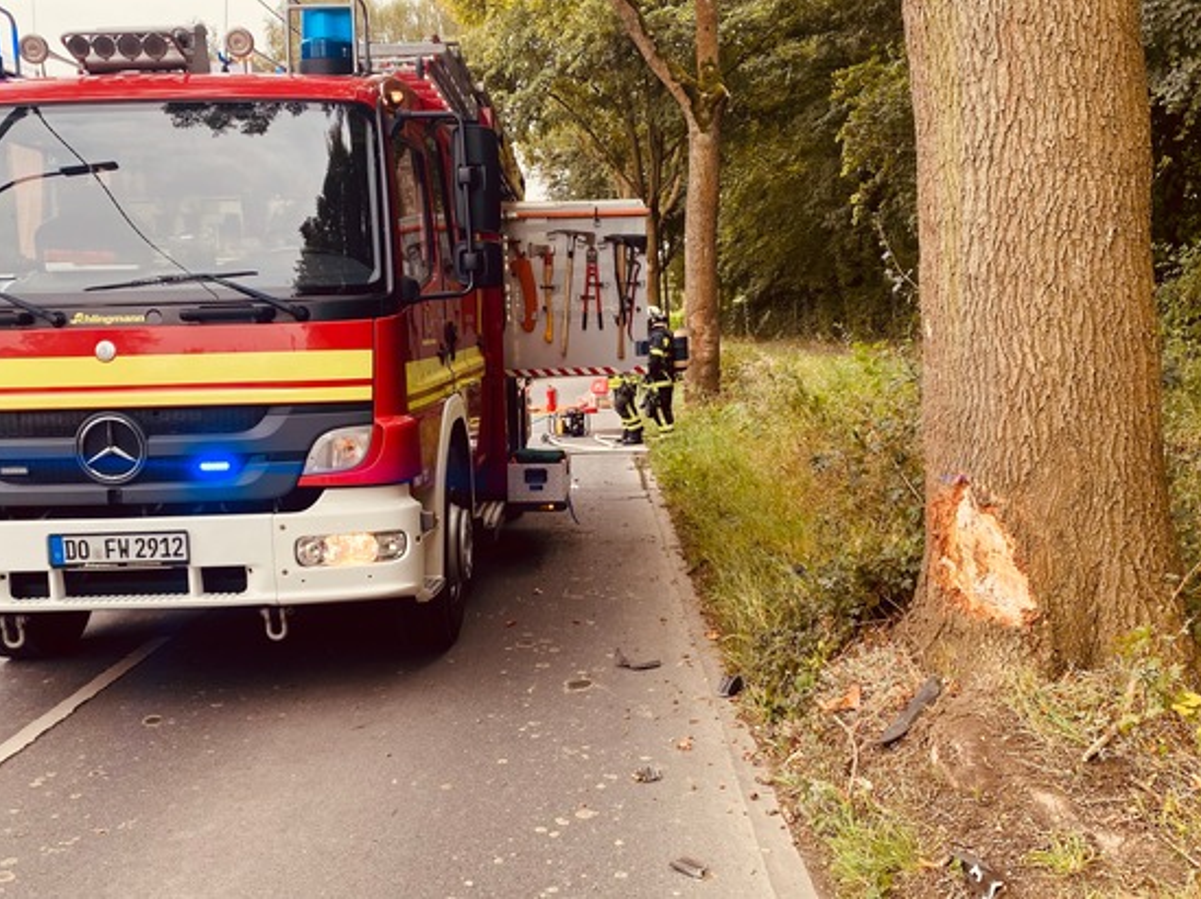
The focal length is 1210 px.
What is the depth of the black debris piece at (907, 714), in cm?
409.0
